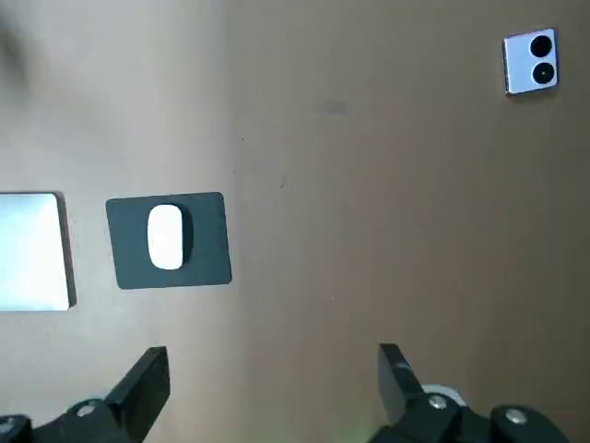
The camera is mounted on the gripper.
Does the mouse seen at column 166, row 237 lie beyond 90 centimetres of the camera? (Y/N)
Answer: N.
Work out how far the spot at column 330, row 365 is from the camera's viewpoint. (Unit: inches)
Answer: 25.7 inches.
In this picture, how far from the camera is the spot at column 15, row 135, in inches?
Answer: 23.9 inches.
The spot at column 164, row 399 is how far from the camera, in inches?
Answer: 5.3 inches.
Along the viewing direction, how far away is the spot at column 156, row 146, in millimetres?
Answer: 602 millimetres.
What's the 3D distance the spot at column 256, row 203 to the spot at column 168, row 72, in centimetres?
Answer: 25.8 centimetres.
